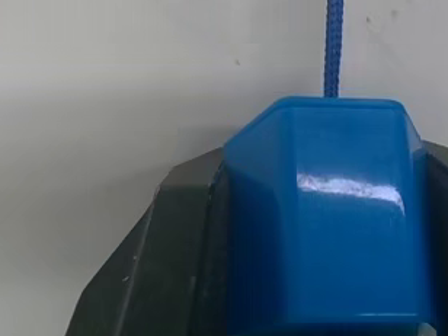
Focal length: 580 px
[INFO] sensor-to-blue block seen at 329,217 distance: 8cm
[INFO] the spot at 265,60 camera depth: 10cm
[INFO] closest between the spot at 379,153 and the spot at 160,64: the spot at 379,153
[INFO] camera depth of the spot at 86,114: 10cm
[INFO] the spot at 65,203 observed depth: 10cm
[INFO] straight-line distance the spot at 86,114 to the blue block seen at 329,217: 5cm
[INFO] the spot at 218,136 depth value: 10cm
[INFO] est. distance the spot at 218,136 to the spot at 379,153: 3cm
